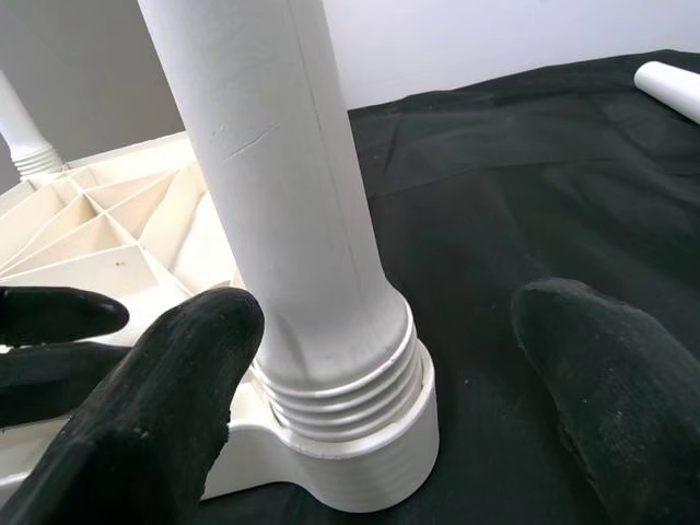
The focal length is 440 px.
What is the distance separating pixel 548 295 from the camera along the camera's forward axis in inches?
3.56

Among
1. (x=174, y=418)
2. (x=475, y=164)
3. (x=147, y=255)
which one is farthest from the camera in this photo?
(x=475, y=164)

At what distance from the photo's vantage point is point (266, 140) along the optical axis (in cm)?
9.3

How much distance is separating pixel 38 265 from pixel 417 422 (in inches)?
10.51

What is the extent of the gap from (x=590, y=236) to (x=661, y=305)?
2.69 inches

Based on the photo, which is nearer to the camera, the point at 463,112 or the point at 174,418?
the point at 174,418

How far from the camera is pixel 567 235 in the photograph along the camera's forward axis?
26.5 cm

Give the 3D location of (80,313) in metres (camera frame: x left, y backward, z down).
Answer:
(0.114, -0.186, 0.024)

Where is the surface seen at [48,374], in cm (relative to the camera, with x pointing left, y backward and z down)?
(10.1, -14.7, 4.0)

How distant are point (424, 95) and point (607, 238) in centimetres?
33.1

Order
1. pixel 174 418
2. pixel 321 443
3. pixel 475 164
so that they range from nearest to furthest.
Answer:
pixel 174 418 → pixel 321 443 → pixel 475 164

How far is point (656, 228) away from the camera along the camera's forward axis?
0.828ft

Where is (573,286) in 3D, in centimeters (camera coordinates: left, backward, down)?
(-4.6, -9.0, 0.6)

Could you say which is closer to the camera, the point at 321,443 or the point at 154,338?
the point at 154,338

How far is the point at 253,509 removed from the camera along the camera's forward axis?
154mm

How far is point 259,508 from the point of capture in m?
0.154

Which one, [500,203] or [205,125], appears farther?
[500,203]

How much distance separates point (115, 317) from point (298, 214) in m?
0.141

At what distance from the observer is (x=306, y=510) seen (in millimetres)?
149

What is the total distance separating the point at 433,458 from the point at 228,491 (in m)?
0.075

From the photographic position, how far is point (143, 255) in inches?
10.58

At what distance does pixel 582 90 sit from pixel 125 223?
0.467 m

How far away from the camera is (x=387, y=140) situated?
468 mm
